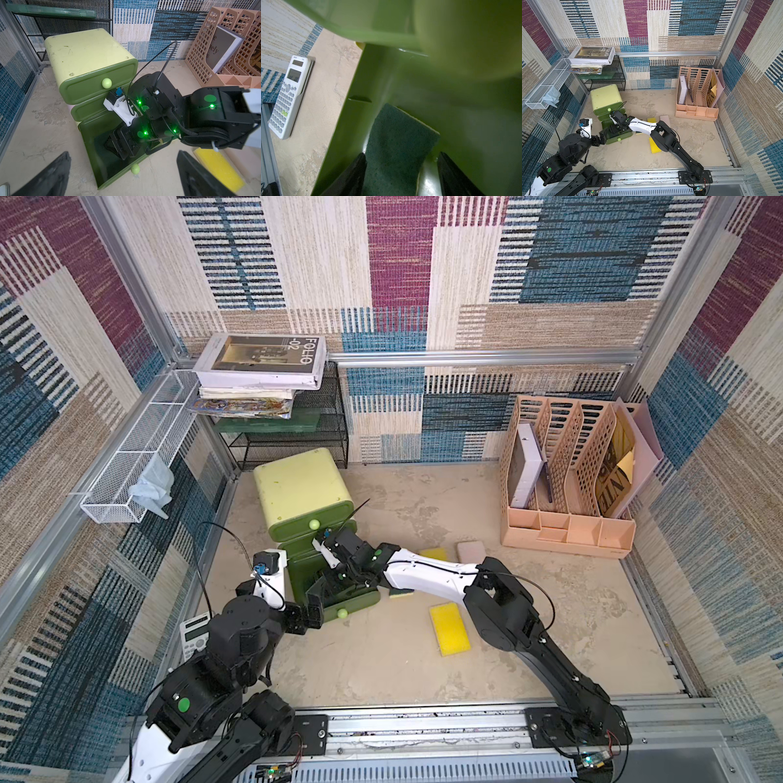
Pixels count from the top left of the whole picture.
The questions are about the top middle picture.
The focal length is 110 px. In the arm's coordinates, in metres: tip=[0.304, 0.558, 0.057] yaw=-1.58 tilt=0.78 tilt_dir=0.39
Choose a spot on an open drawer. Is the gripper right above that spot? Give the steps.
Open drawer: pixel (347, 128)
Spot straight below the gripper: (410, 154)
Gap right in the picture ≈ -0.073 m
Gap up in the picture ≈ 0.023 m
Picture right, in the arm's axes = (cos(yaw), sin(yaw)) = (cos(-1.58), sin(-1.58)) = (-0.009, -1.000)
Picture up, in the arm's axes = (-sin(yaw), cos(yaw)) = (1.000, -0.009)
Move = gap right × picture right + gap up × picture up = -0.073 × (-0.009, -1.000) + 0.023 × (1.000, -0.009) = (0.024, 0.073) m
Target = tip + move = (0.304, 0.558) + (0.024, 0.073) = (0.328, 0.631) m
Length of the move = √(0.024² + 0.073²) = 0.077 m
Lined up (within 0.02 m)? 0.077 ≥ 0.02, so no
